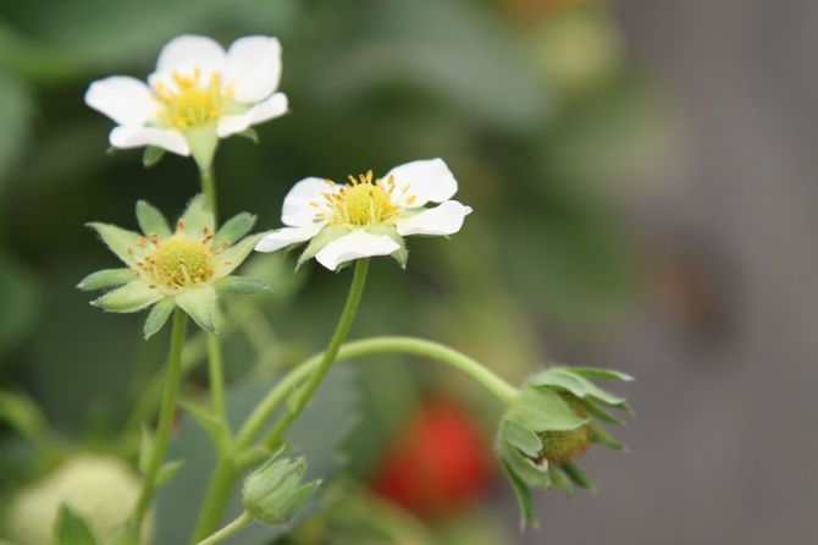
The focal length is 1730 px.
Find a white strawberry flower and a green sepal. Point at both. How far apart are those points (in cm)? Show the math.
White strawberry flower: pixel (368, 213), depth ≈ 22.1 cm
Green sepal: pixel (576, 386), depth ≈ 21.7 cm
Offset in the image plane ≈ 3.4 cm
Depth offset = 22.1 - 21.7 = 0.4 cm
Straight-line distance = sqrt(offset in the image plane^2 + depth offset^2) = sqrt(3.4^2 + 0.4^2) = 3.4 cm
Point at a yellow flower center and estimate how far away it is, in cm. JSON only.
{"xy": [363, 202], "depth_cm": 22.3}
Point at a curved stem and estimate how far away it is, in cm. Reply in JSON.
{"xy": [360, 352], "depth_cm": 22.6}
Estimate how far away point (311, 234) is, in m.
0.22
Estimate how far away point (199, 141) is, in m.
0.24
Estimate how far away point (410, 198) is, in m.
0.22
